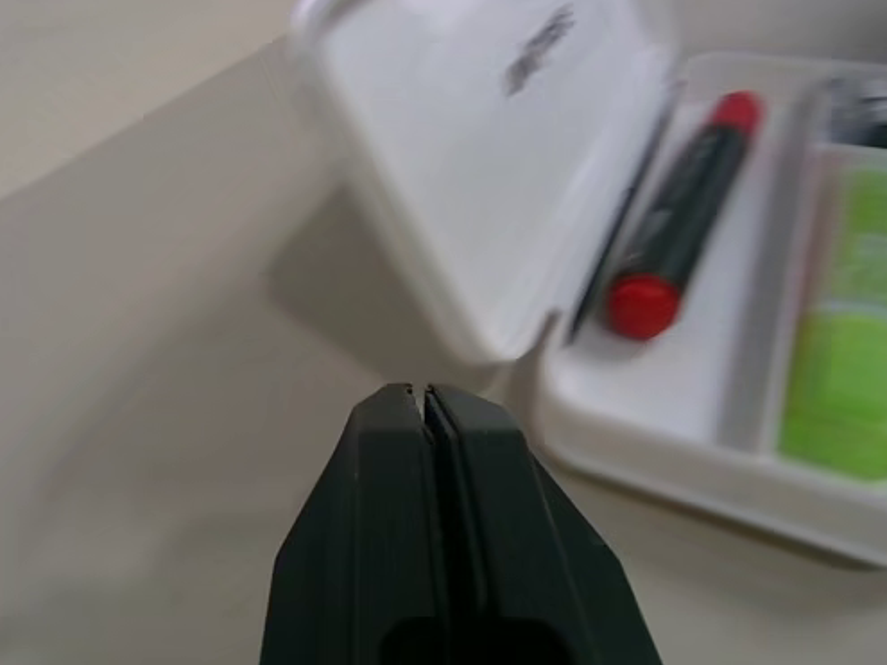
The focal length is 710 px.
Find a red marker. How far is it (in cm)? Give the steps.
Position in the image: (669, 241)
Opposite edges: (656, 200), (712, 224)
Apparent size = √((712 − 656)² + (224 − 200)²) = 61 px
Real size ≈ 1.7 cm
Depth = focal length × real size / apparent size = 710 × 1.7 / 61 = 19.8 cm
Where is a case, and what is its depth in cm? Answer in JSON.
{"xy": [502, 81], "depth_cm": 18.5}
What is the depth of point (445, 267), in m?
0.158
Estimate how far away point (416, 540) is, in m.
0.065
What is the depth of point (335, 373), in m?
0.198
